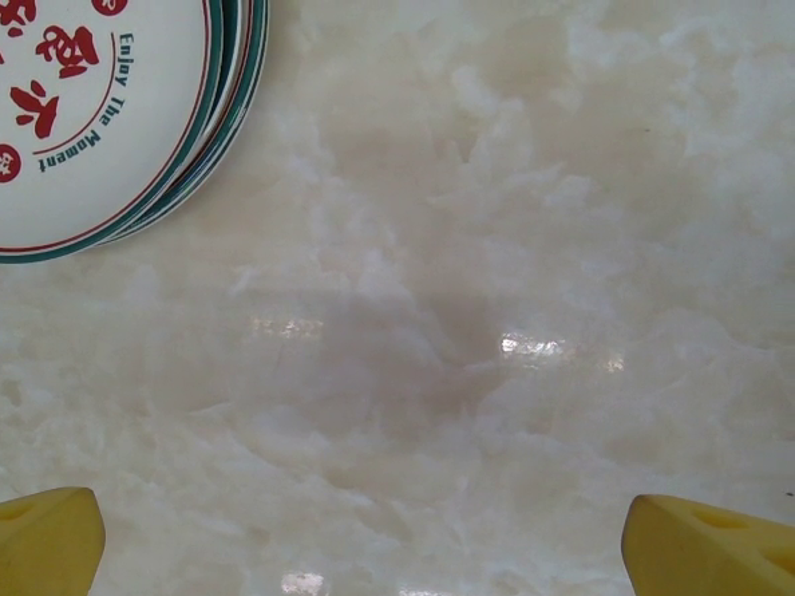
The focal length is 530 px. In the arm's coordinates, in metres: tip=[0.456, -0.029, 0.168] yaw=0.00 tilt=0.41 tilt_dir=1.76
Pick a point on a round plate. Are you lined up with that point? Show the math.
Round plate: pixel (74, 117)
Where the gripper would land: (387, 382)
Error right in the picture ≈ -0.134 m
Error up in the picture ≈ 0.115 m
Picture right, in the arm's axes = (cos(yaw), sin(yaw)) = (cos(0.00), sin(0.00)) = (1.000, 0.000)
Picture up, in the arm's axes = (-sin(yaw), cos(yaw)) = (0.000, 1.000)
Move = error right × picture right + error up × picture up = -0.134 × (1.000, 0.000) + 0.115 × (0.000, 1.000) = (-0.134, 0.115) m
Goal = tip + move = (0.456, -0.029) + (-0.134, 0.115) = (0.322, 0.086) m
Length of the move = √((-0.134)² + 0.115²) = 0.177 m
Lined up (within 0.02 m)? 0.177 ≥ 0.02, so no
